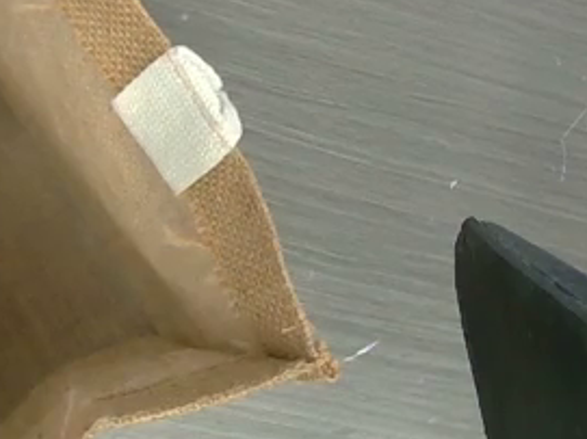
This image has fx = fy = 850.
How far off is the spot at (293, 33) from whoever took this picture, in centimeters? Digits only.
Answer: 53.3
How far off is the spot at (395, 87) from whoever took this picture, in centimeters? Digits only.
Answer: 55.0
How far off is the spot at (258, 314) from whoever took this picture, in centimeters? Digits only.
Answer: 26.0
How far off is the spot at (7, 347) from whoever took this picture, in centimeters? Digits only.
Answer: 46.1
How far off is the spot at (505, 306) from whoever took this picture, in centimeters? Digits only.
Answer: 12.9
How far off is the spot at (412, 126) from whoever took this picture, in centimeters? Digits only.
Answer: 55.1
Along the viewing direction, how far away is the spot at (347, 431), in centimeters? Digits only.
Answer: 52.0
